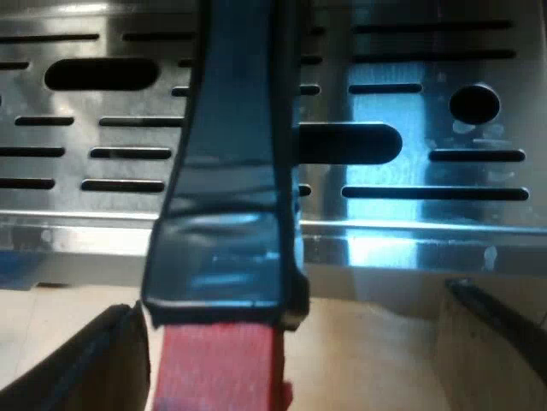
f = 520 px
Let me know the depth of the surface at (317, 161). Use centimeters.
22 cm

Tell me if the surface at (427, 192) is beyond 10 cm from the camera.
Yep

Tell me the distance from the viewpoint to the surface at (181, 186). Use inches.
4 in

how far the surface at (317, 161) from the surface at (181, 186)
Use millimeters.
122 mm

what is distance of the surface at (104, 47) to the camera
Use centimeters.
25 cm

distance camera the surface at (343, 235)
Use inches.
8 in

